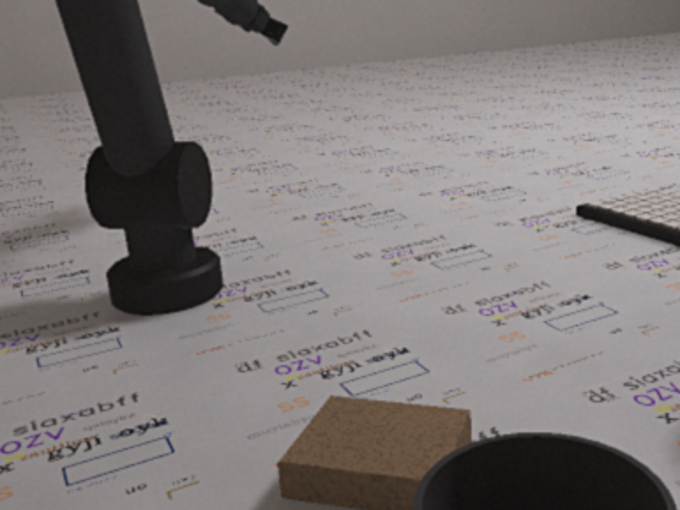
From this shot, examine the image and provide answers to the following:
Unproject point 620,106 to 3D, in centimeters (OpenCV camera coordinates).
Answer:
(61.9, -32.6, 165.8)

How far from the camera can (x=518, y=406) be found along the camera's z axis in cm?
50.7

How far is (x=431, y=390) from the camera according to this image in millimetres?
539

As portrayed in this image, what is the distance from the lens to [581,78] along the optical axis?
219.5 centimetres

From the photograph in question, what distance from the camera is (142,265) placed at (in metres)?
0.728

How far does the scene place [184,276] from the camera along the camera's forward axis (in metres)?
0.716

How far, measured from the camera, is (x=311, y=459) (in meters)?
0.432

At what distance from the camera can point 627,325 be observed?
607 millimetres

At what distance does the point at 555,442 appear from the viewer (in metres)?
0.295

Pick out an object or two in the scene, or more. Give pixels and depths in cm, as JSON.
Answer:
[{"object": "box", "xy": [370, 452], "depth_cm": 43.3}]

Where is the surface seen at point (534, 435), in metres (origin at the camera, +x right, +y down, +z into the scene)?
(0.076, 0.070, 0.298)

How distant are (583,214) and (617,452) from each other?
647 mm
